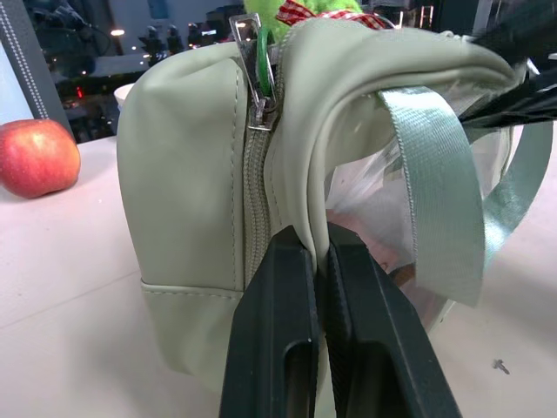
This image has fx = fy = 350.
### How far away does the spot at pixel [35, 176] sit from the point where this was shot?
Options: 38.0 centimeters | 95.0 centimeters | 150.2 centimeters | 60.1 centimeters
38.0 centimeters

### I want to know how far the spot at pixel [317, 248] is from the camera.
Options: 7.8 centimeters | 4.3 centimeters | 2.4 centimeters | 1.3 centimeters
7.8 centimeters

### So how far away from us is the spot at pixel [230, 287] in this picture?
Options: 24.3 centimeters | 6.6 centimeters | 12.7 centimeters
12.7 centimeters

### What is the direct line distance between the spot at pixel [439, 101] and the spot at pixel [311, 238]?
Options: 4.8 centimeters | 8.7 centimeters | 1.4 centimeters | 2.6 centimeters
4.8 centimeters

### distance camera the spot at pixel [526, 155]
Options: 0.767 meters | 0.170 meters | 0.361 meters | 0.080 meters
0.170 meters

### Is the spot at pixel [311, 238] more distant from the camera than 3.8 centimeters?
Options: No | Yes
Yes

